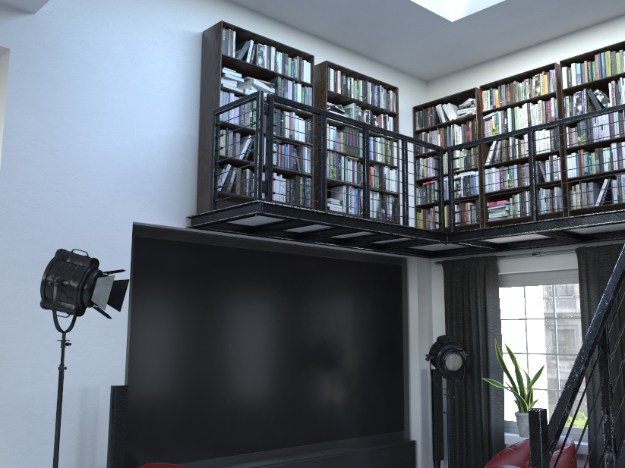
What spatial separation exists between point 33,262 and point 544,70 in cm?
490

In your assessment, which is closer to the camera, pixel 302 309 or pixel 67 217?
pixel 67 217

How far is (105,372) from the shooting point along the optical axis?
4.90m

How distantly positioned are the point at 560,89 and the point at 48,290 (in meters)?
4.87

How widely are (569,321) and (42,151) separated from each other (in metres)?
4.88

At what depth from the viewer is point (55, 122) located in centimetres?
485

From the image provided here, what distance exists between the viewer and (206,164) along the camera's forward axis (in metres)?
5.51

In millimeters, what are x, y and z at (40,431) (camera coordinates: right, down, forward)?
(-1816, 1319, 4564)

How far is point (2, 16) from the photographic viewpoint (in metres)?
4.68

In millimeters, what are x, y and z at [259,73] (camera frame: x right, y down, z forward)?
(-467, -1419, 5924)

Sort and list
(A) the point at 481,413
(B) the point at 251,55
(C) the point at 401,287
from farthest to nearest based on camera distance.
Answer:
(C) the point at 401,287 > (A) the point at 481,413 > (B) the point at 251,55

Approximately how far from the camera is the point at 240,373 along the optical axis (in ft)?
19.1

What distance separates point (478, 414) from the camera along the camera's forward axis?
22.1 feet

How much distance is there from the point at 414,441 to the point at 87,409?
3646mm

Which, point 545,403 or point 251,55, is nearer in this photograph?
point 251,55

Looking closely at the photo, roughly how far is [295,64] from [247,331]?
246cm

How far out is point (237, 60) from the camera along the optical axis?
5.65 m

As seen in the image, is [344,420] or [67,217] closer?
[67,217]

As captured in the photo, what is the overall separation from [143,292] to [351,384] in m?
2.43

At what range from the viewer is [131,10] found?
5.36 metres

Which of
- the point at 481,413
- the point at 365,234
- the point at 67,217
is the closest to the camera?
the point at 67,217

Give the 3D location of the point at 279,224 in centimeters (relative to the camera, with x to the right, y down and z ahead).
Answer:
(-28, -8, 561)

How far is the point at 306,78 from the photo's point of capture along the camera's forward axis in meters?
6.22
